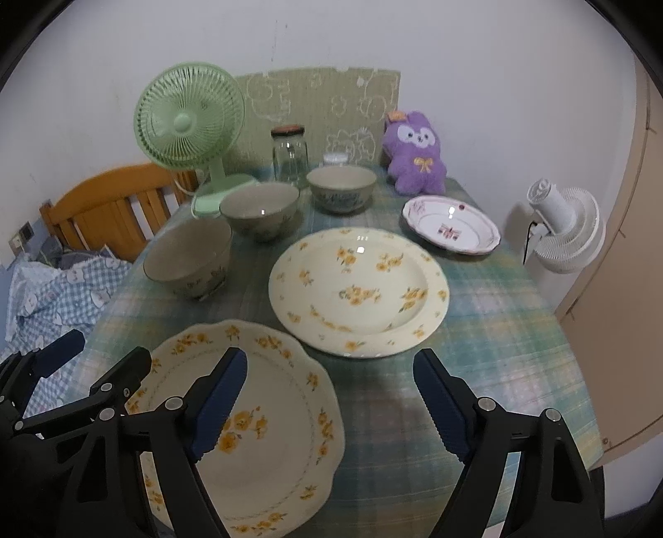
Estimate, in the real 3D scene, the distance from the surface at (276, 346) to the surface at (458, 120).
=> It's about 0.680 metres.
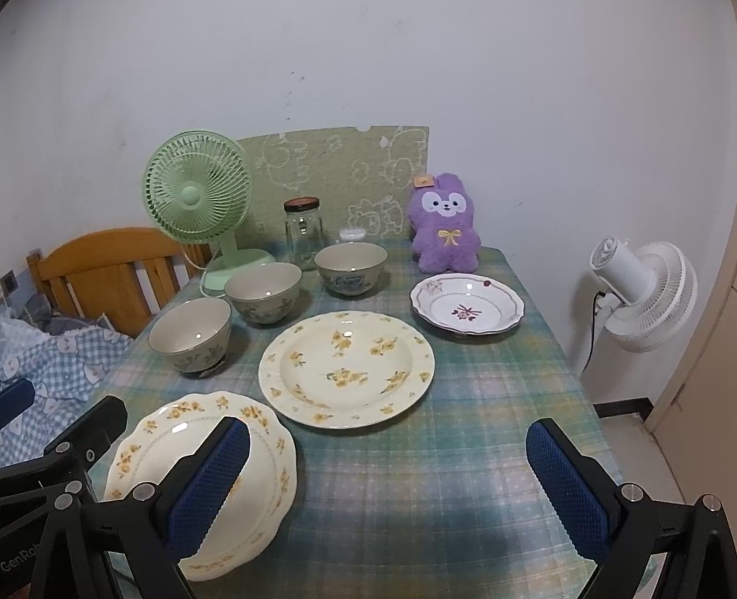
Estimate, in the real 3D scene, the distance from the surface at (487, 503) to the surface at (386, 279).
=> It's about 0.447 metres.
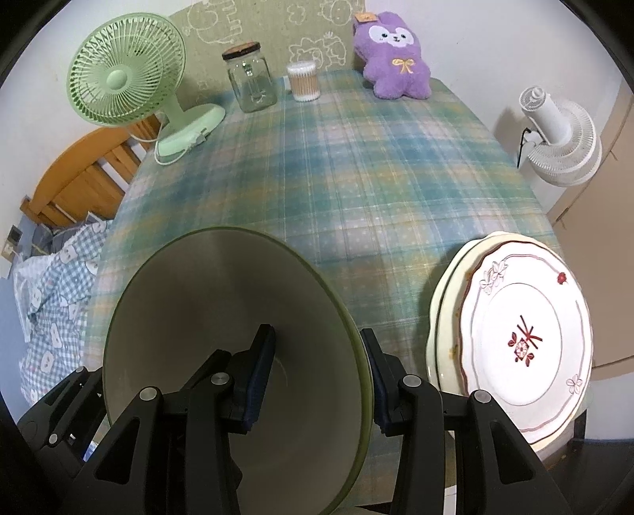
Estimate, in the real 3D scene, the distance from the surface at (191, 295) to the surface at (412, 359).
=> It's about 0.180 metres.
